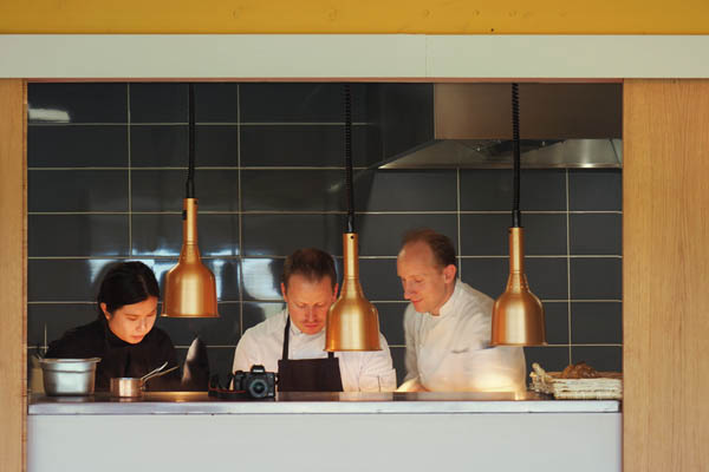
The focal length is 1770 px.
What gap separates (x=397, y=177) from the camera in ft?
33.5

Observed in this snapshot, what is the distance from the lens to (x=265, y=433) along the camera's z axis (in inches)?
208

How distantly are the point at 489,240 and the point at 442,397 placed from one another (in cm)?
472

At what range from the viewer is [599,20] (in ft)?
16.7

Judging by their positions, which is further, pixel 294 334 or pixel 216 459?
pixel 294 334

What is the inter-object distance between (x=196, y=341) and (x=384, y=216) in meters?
1.29

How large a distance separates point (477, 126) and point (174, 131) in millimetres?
3506

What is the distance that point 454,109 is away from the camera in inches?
272

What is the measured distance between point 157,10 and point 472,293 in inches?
155

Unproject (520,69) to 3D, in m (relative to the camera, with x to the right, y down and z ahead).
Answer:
(0.47, -0.48, 5.06)

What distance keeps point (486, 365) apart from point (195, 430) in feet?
9.59

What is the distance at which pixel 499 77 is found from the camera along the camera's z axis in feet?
16.7

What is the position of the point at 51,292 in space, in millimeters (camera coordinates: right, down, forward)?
(-1739, 322, 10164)

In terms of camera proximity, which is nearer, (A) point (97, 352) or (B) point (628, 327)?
(B) point (628, 327)

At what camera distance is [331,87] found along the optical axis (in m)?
10.2

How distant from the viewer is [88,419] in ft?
17.4

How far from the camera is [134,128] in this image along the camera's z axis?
33.3 ft

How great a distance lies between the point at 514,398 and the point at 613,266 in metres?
5.01

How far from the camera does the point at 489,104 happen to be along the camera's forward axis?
687cm

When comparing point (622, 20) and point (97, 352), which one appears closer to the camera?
point (622, 20)

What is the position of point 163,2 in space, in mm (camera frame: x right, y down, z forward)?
(-544, -665, 5051)
